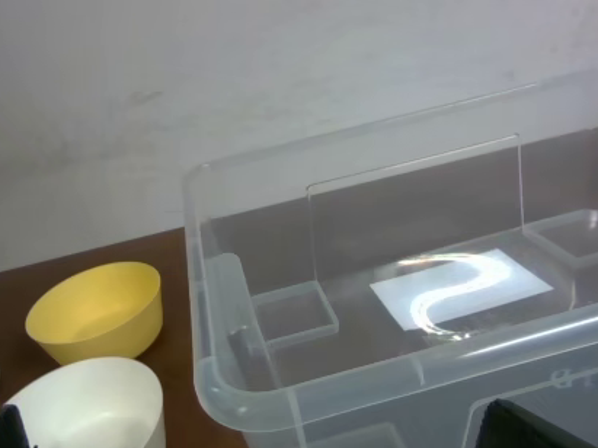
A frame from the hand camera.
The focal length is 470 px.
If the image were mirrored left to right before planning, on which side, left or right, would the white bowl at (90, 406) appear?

Right.

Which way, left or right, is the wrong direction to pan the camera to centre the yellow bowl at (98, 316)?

Right.

